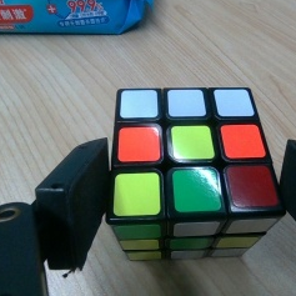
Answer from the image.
(1) Tell me if the cube located at column 191, row 143 is wider than 7 cm. Yes or no?
Solution: No
(2) What's the distance to the cube located at column 191, row 143 from the camera position? Report lengths in cm. Round it. Digits only.
Solution: 9
